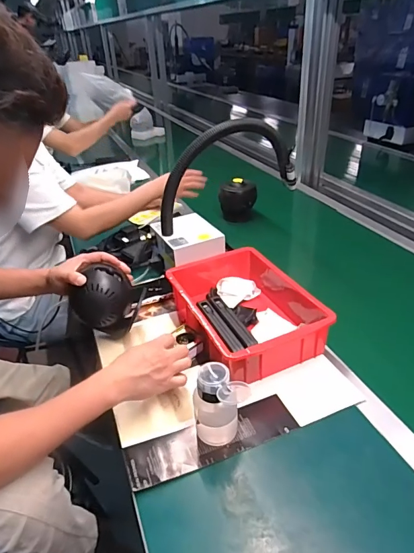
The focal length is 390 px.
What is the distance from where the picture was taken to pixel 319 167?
4.466ft

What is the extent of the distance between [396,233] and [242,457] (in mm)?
862

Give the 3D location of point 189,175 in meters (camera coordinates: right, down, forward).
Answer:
(-0.050, -0.284, 1.102)

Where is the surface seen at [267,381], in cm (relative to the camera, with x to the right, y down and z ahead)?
(9.8, 17.1, 64.0)

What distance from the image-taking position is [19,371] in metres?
0.938

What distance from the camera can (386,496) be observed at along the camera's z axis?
1.584ft

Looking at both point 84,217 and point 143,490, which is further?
point 84,217

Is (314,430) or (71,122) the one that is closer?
(314,430)

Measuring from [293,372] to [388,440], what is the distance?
167 mm

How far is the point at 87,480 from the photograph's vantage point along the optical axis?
1109mm

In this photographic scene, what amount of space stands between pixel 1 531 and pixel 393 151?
5.520 ft

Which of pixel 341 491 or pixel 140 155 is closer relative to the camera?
pixel 341 491

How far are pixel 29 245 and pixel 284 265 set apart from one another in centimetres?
87.8

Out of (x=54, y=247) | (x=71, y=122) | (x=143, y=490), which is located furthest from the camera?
(x=71, y=122)

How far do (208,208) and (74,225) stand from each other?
535 mm

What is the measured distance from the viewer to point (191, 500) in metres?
0.495

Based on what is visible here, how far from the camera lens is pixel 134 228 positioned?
1.065m

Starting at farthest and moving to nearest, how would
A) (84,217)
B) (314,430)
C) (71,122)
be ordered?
(71,122) → (84,217) → (314,430)

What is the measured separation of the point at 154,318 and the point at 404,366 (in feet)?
2.891

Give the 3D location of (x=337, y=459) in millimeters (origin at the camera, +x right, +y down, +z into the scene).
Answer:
(174, 244, 524)

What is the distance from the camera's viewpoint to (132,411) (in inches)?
23.80

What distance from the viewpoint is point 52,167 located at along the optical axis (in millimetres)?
1177

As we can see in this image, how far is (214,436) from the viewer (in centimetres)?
56.6
